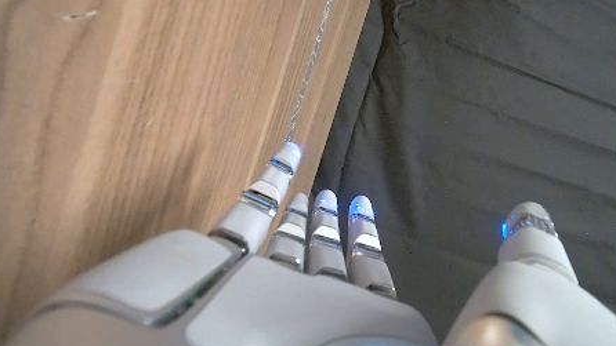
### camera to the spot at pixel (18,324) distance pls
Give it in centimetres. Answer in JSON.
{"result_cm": 13.7}

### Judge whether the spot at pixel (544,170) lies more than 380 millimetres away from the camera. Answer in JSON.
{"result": true}

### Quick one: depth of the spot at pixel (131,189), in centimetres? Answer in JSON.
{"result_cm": 17.4}

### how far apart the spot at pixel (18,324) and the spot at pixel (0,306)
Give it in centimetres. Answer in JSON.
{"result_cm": 1.3}

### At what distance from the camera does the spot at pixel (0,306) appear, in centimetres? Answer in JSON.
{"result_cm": 12.9}

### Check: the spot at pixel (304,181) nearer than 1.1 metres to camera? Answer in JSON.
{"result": true}

